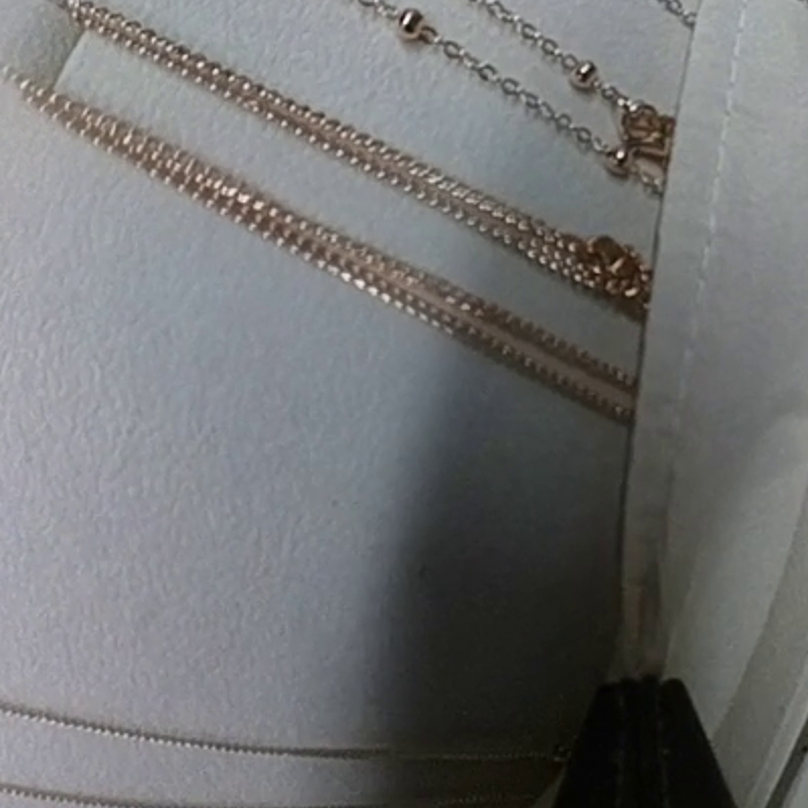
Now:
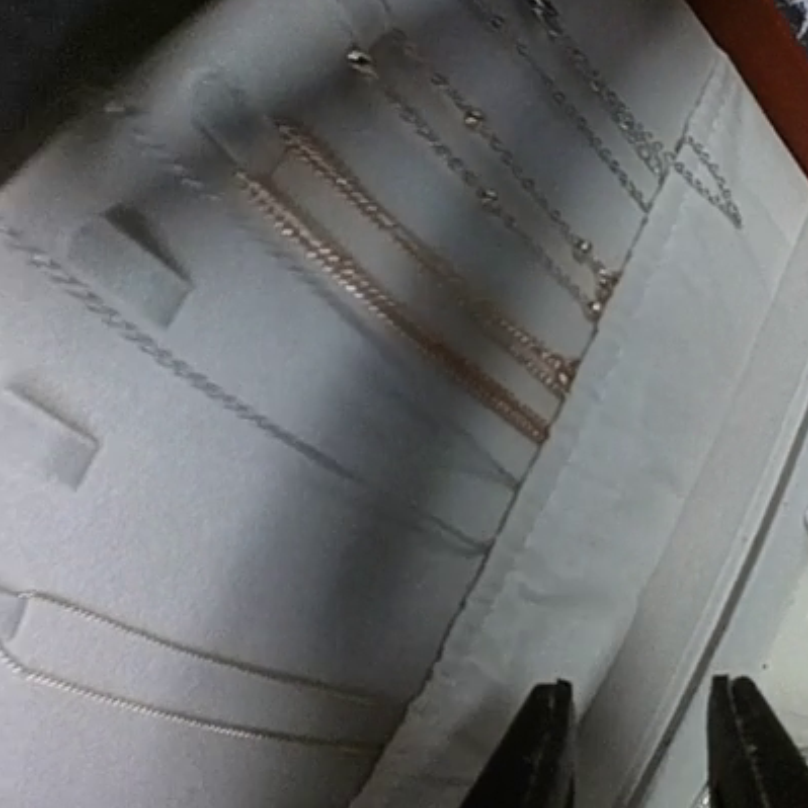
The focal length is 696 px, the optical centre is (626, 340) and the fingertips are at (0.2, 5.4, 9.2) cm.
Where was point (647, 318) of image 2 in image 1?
[729, 176]
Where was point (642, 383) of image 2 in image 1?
[742, 267]
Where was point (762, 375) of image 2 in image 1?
out of view
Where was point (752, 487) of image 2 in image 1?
out of view
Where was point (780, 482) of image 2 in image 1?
out of view
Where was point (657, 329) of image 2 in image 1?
[745, 187]
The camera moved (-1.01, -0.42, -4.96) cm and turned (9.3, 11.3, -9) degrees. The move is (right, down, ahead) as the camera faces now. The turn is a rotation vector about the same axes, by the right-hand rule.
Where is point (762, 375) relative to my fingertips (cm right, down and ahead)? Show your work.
In image 1: out of view, so can't triangulate
Depth by eye ≈ 17.6 cm
Right of the camera = (x - centre x) * depth / focal length = (762 - 626) * 17.6 / 696 = 3.4 cm
Down from the camera = (y - centre y) * depth / focal length = (375 - 340) * 17.6 / 696 = 0.9 cm
Offset = (right, down, depth) - fingertips = (3.4, 0.9, 17.6) - (0.2, 5.4, 9.2) = (3.2, -4.5, 8.4) cm
Would closing now pinch that exact spot? no
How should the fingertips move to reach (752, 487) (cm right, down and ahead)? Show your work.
In image 1: out of view, so can't triangulate
Depth by eye ≈ 16.2 cm
Right of the camera = (x - centre x) * depth / focal length = (752 - 626) * 16.2 / 696 = 2.9 cm
Down from the camera = (y - centre y) * depth / focal length = (487 - 340) * 16.2 / 696 = 3.4 cm
Offset = (right, down, depth) - fingertips = (2.9, 3.4, 16.2) - (0.2, 5.4, 9.2) = (2.7, -2.0, 7.0) cm
Would closing now pinch that exact spot? no
